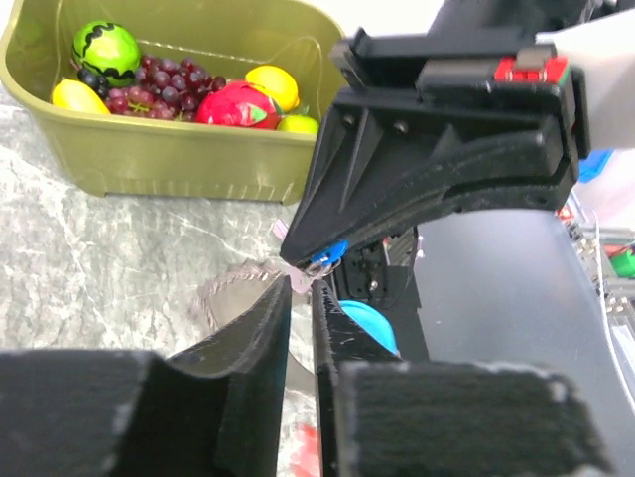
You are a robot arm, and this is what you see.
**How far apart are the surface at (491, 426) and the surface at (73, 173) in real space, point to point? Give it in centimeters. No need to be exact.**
52 cm

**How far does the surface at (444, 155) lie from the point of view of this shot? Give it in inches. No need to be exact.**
6 in

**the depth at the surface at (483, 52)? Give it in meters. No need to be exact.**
0.13 m

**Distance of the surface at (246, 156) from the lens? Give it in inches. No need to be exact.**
17 in

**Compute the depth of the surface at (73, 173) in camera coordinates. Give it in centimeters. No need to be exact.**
45 cm

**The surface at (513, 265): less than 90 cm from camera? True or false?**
True

